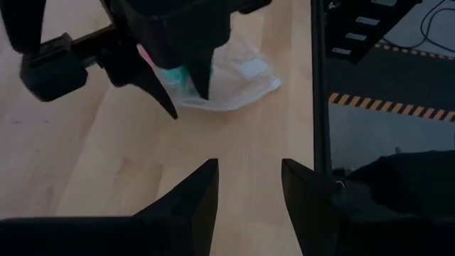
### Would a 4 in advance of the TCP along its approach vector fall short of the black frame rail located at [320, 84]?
yes

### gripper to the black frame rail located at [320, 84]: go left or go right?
Relative to the end effector, the black frame rail located at [320, 84] falls on the right.

